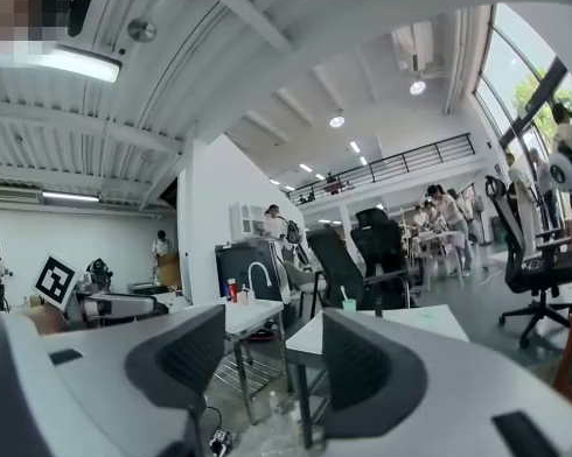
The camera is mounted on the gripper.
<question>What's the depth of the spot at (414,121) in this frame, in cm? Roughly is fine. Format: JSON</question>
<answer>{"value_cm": 475}</answer>
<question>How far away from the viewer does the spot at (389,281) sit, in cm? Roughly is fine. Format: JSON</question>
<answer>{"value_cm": 142}</answer>
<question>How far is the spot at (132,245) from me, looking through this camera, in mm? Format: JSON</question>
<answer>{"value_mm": 3380}</answer>
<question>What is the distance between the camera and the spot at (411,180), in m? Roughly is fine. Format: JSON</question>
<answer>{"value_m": 5.16}</answer>
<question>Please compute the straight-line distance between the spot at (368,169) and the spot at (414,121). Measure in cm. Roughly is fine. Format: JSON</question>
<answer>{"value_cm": 240}</answer>
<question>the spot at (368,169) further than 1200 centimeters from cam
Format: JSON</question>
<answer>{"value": false}</answer>
